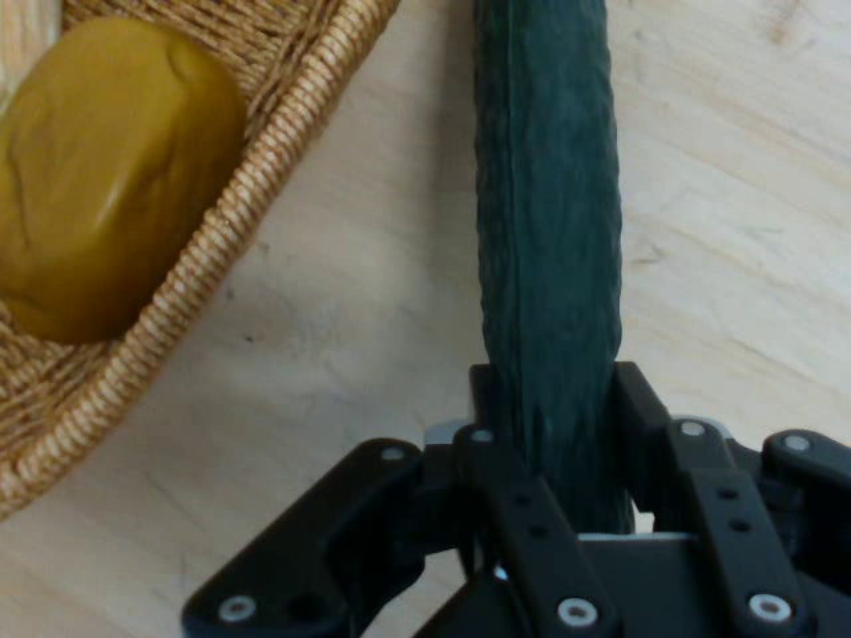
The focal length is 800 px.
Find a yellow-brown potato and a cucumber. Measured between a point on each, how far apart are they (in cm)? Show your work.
Yellow-brown potato: pixel (112, 173), depth: about 20.3 cm
Cucumber: pixel (548, 226), depth: about 18.1 cm
Offset across the image: about 10.7 cm
Depth offset = 20.3 - 18.1 = 2.2 cm
Distance = sqrt(offset across the image^2 + depth offset^2) = sqrt(10.7^2 + 2.2^2) = 10.9 cm
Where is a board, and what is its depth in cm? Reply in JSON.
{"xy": [346, 307], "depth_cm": 26.1}
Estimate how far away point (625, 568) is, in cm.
11.1
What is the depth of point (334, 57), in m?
0.196
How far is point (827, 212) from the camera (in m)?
0.266
